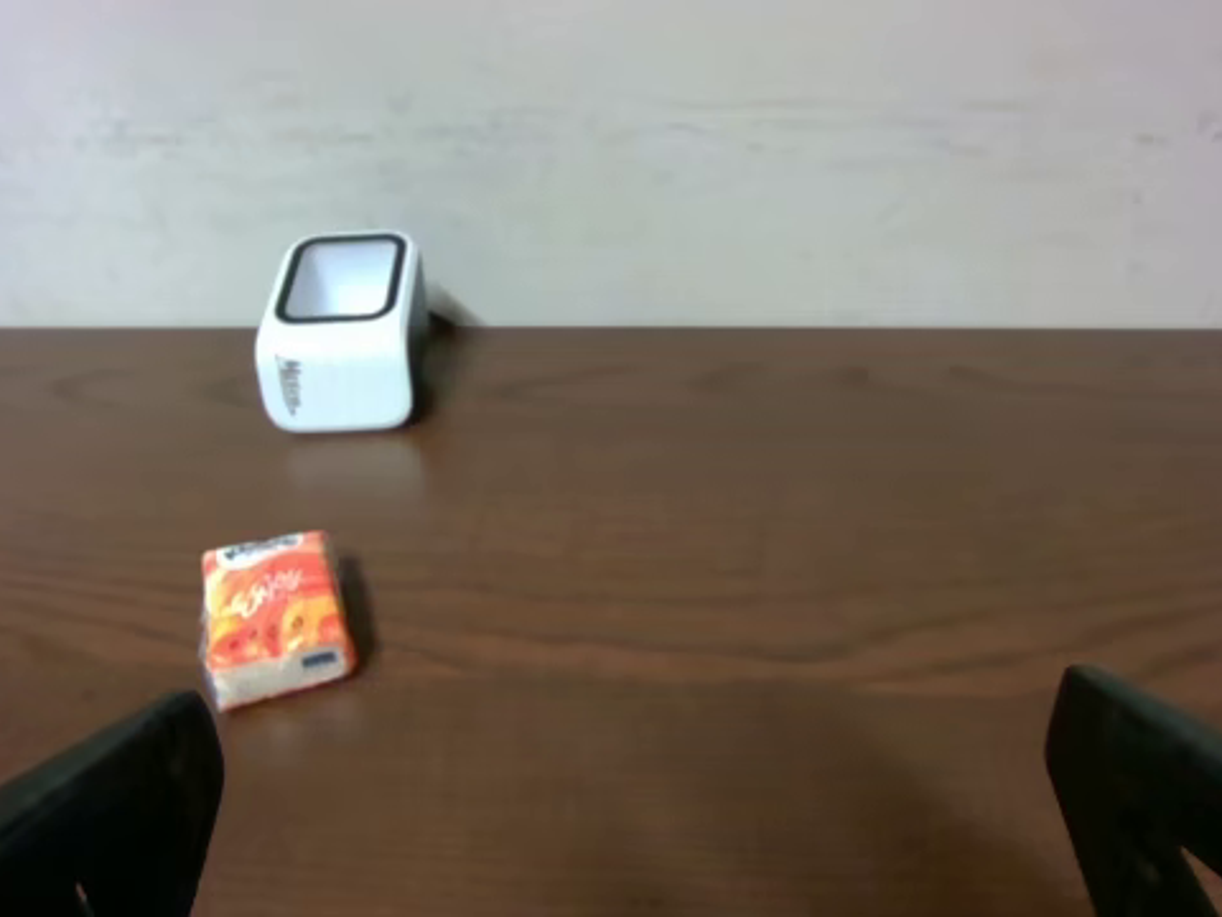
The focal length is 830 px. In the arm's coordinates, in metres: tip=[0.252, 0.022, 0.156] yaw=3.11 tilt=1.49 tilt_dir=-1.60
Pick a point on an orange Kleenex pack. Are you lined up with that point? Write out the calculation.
Orange Kleenex pack: at (276, 650)
Going straight down, the gripper lands: below the image
Error right in the image ≈ -0.134 m
Error up in the image ≈ 0.166 m
Image right, in the arm's axes = (cos(yaw), sin(yaw)) = (cos(3.11), sin(3.11)) = (-1.000, 0.032)
Image up, in the arm's axes = (-sin(yaw), cos(yaw)) = (-0.032, -1.000)
Move = error right × image right + error up × image up = -0.134 × (-1.000, 0.032) + 0.166 × (-0.032, -1.000) = (0.129, -0.170) m
Goal = tip + move = (0.252, 0.022) + (0.129, -0.170) = (0.381, -0.148) m
Length of the move = √(0.129² + (-0.170)²) = 0.213 m
Lined up (within 0.02 m)? 0.213 ≥ 0.02, so no
